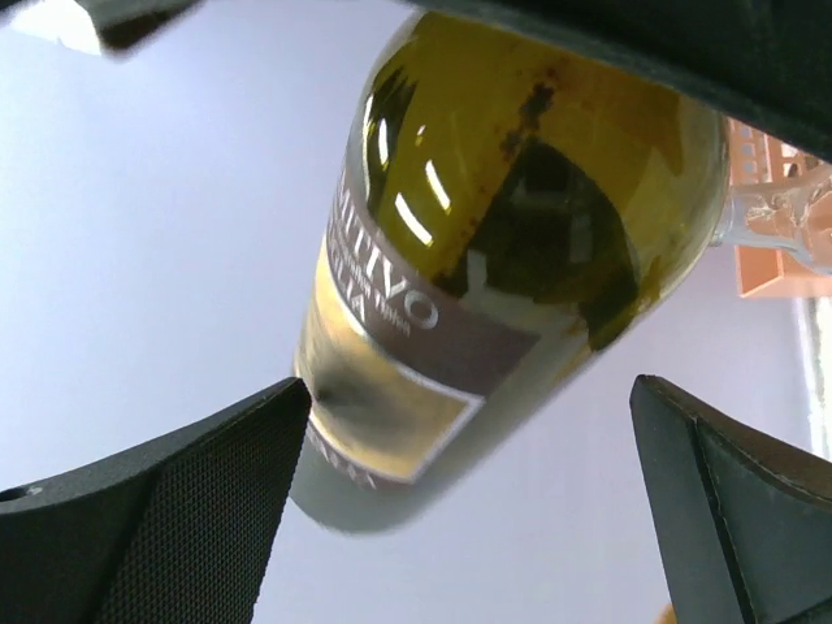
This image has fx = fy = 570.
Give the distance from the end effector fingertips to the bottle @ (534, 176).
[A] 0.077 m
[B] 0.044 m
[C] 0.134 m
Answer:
A
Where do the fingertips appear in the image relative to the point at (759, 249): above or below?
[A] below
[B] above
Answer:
A
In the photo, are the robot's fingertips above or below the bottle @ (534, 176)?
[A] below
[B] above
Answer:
A
